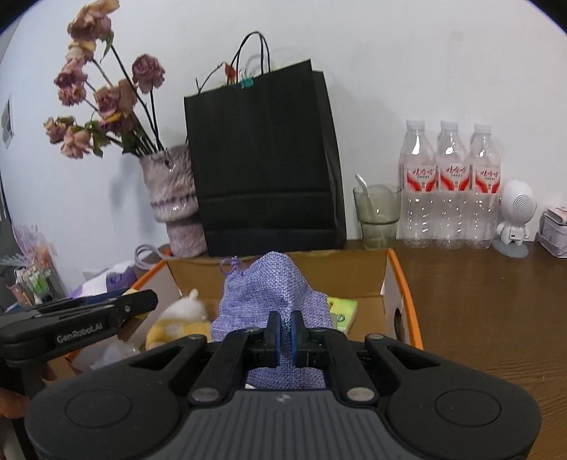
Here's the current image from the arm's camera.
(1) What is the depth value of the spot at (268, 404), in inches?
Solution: 2.1 inches
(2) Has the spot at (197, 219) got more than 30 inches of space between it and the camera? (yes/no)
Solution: No
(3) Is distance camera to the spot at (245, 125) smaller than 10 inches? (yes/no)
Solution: No
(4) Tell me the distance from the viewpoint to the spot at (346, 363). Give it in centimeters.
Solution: 7.2 centimeters
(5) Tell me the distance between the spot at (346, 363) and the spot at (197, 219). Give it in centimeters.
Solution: 52.1 centimeters
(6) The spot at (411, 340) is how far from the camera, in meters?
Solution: 0.176 meters
